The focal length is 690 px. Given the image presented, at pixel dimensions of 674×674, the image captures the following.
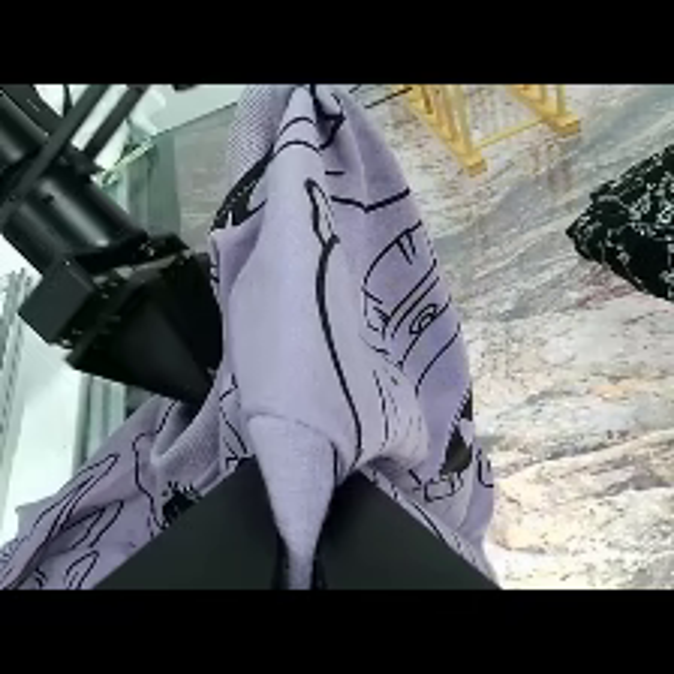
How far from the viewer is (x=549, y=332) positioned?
1.797ft

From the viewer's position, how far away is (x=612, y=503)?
431mm

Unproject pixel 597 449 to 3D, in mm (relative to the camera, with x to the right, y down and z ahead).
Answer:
(203, 51, 461)

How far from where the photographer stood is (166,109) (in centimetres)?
111.5

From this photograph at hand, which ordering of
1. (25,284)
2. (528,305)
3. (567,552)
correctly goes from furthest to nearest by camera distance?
(25,284) > (528,305) > (567,552)

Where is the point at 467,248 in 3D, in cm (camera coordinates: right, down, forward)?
(16.7, -12.0, 65.7)

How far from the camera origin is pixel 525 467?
0.469m

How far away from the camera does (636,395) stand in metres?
0.480

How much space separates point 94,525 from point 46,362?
0.323 meters

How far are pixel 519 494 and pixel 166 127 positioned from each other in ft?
2.972

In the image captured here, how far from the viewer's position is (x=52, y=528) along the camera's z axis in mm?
484

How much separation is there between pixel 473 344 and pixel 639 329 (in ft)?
0.398

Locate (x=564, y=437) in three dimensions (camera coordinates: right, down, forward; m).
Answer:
(0.187, 0.044, 0.475)

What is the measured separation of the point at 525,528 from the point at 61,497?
12.51 inches

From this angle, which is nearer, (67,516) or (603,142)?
(67,516)

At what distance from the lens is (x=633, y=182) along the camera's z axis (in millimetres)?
596

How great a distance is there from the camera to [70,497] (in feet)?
1.602

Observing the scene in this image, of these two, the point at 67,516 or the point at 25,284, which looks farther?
the point at 25,284

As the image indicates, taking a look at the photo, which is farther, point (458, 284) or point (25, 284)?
point (25, 284)

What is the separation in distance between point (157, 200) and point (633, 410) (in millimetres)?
688

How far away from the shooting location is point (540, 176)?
2.299ft

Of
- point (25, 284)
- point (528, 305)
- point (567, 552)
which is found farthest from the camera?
point (25, 284)

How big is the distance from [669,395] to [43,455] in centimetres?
52.2
